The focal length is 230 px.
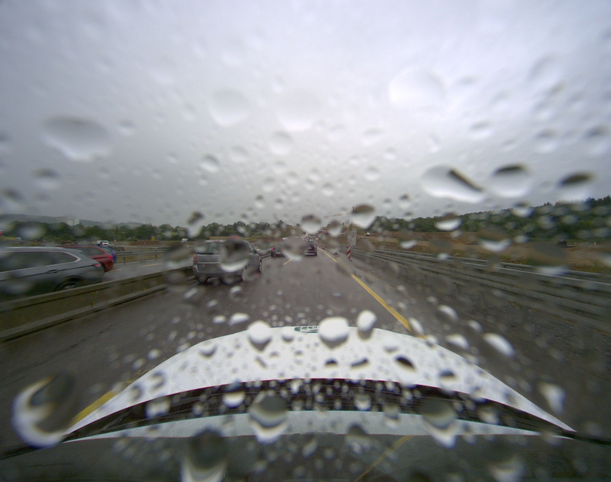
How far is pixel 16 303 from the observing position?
12.3 ft

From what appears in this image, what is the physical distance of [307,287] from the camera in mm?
7533

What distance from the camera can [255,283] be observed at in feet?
27.4

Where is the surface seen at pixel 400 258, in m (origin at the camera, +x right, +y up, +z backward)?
(4.24, -0.86, -10.69)

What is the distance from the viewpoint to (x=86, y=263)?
4980mm

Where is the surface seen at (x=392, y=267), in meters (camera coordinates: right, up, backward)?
(5.20, -1.69, -14.30)

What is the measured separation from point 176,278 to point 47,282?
3319mm

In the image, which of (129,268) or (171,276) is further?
(171,276)

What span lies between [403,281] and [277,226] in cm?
1587

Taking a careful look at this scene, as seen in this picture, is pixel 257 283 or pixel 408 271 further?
pixel 408 271

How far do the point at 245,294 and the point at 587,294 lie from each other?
269 inches

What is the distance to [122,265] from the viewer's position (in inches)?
215

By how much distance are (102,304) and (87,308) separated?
0.32 metres

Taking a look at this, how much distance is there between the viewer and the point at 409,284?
314 inches

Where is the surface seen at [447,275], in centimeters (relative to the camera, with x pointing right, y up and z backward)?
(408, -104, -674)

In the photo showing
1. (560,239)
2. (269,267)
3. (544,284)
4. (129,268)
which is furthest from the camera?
(560,239)

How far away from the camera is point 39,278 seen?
479 centimetres

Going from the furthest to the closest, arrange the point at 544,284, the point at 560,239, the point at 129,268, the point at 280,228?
the point at 560,239 > the point at 280,228 > the point at 129,268 > the point at 544,284

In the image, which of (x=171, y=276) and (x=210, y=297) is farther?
(x=171, y=276)

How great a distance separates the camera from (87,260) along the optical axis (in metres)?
5.05

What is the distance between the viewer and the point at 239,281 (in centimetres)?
804

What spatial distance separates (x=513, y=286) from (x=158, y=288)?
8.94 m

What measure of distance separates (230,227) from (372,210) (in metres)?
25.7
